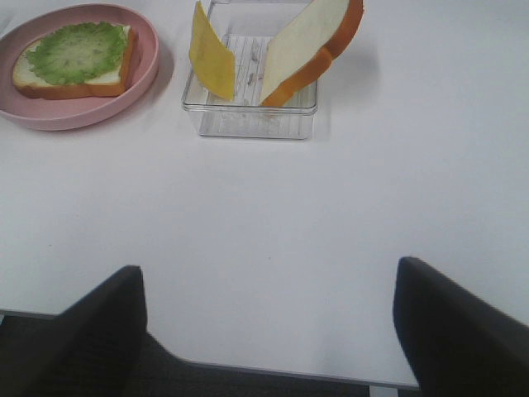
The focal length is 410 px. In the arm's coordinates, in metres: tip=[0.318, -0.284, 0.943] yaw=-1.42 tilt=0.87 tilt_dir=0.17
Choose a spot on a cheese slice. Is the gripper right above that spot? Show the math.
Cheese slice: at (212, 59)
Spot straight below the gripper: (263, 366)
Offset right in the image ~ -0.056 m
Offset up in the image ~ 0.310 m
Image right, in the arm's axes = (cos(yaw), sin(yaw)) = (cos(-1.42), sin(-1.42)) = (0.150, -0.989)
Image up, in the arm's axes = (-sin(yaw), cos(yaw)) = (0.989, 0.150)
Move = offset right * image right + offset up * image up = -0.056 * (0.150, -0.989) + 0.310 * (0.989, 0.150) = (0.298, 0.102) m
Target = tip + move = (0.318, -0.284) + (0.298, 0.102) = (0.616, -0.182) m
Distance to move = sqrt(0.298**2 + 0.102**2) = 0.315 m
Lined up (within 0.02 m)? 0.315 >= 0.02, so no
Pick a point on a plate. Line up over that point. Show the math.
Plate: at (39, 113)
Spot straight below the gripper: (263, 366)
Offset right in the image ~ -0.249 m
Offset up in the image ~ 0.263 m
Image right, in the arm's axes = (cos(yaw), sin(yaw)) = (cos(-1.42), sin(-1.42)) = (0.150, -0.989)
Image up, in the arm's axes = (-sin(yaw), cos(yaw)) = (0.989, 0.150)
Move = offset right * image right + offset up * image up = -0.249 * (0.150, -0.989) + 0.263 * (0.989, 0.150) = (0.223, 0.286) m
Target = tip + move = (0.318, -0.284) + (0.223, 0.286) = (0.541, 0.002) m
Distance to move = sqrt(0.223**2 + 0.286**2) = 0.363 m
Lined up before moving (within 0.02 m)? 0.363 >= 0.02, so no
